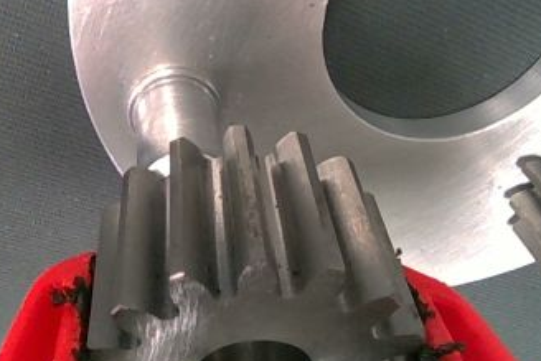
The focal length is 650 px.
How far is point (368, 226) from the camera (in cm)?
7.9
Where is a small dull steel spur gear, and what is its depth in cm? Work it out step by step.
Location: (256, 320)
Opposite edges: (88, 341), (393, 250)
Span in the image = sqrt((393 - 88)**2 + (341 - 250)**2) = 318 px
Real span ~ 3.8 cm
Distance = focal length * real span / span in the image = 650 * 3.8 / 318 = 7.8 cm
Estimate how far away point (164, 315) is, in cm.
7.2
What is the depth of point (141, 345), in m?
0.075
